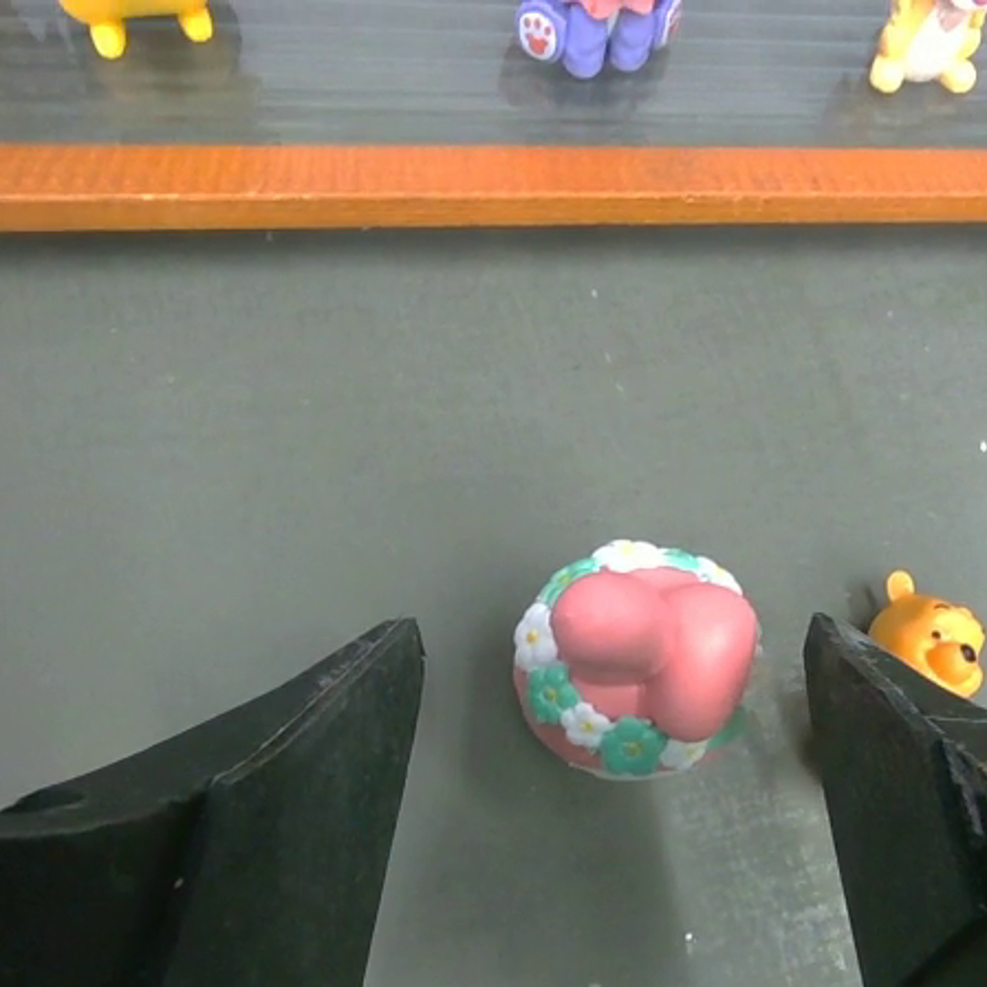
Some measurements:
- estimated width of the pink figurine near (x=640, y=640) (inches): 1.5
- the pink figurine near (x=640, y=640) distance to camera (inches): 4.8
